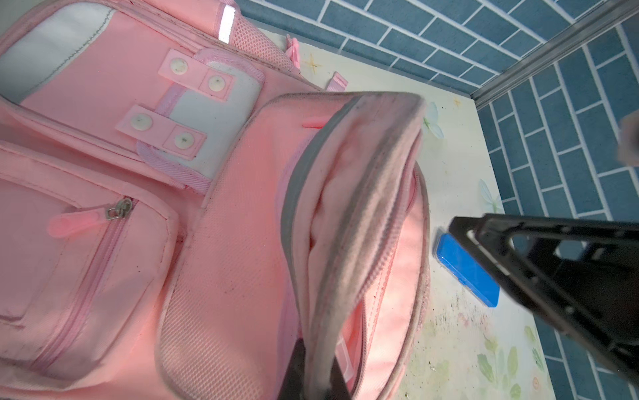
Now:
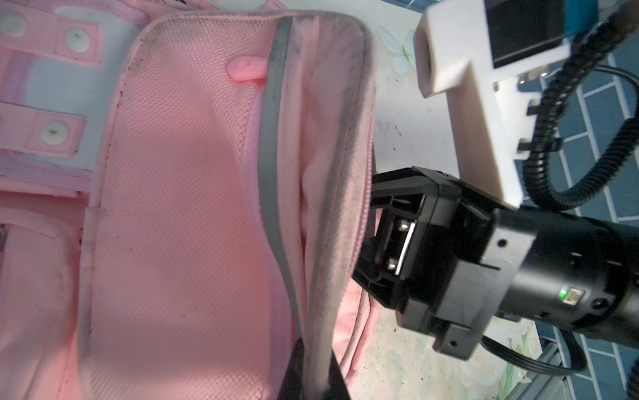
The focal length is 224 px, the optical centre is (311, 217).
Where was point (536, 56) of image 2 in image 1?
moved
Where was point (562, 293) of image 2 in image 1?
moved
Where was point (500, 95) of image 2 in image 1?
moved
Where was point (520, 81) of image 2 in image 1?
moved
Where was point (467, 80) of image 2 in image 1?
moved
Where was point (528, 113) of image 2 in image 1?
moved
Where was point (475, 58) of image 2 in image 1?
moved
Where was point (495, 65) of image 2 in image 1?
moved
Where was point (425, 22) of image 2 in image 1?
moved
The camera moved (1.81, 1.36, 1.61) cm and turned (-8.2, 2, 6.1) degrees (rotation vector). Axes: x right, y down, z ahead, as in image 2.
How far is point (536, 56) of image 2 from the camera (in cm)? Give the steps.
Match in image 1: it moved, so can't triangulate
Depth by eye ≈ 10.3 cm
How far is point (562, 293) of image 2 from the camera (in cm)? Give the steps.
Match in image 1: it moved, so can't triangulate
Depth by eye ≈ 11.7 cm
